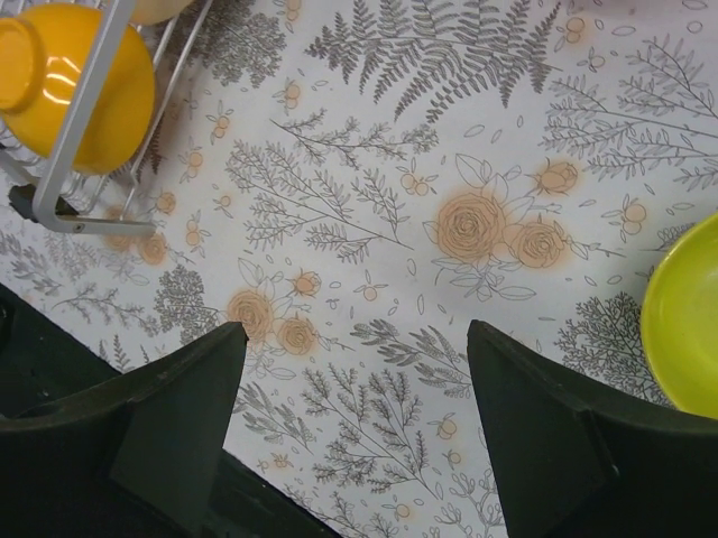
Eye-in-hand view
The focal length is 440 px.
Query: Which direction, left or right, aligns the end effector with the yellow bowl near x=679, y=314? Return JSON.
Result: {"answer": "right"}
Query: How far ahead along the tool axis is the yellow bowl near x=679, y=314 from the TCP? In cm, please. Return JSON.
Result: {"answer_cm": 4.6}
